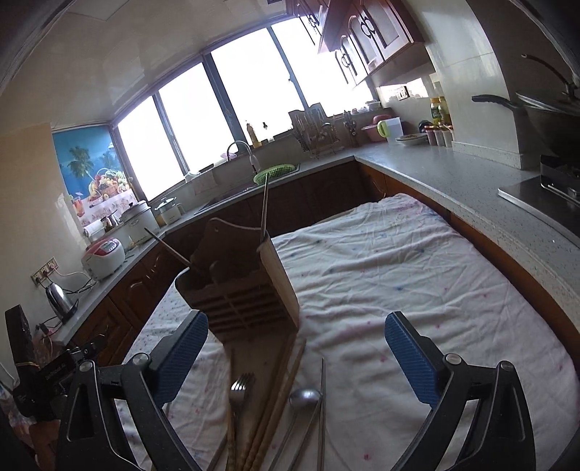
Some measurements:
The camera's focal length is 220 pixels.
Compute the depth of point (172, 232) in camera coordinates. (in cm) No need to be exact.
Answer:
146 centimetres
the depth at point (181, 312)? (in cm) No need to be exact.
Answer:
48 centimetres
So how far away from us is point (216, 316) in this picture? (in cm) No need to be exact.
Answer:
31 centimetres
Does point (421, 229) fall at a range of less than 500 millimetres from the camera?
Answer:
yes
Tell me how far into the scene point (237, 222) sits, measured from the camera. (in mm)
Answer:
1417 millimetres
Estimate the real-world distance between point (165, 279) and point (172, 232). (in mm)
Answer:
357 millimetres
